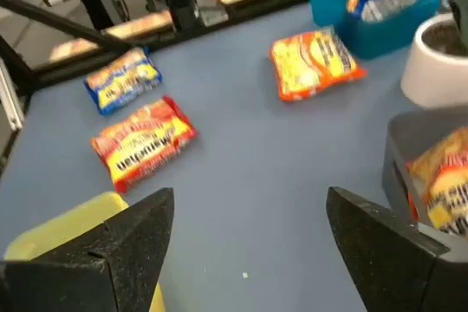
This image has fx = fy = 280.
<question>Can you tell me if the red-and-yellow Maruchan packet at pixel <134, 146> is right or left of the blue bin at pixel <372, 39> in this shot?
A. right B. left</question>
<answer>B.</answer>
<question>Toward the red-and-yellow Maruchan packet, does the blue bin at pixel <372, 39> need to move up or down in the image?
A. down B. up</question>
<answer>A.</answer>
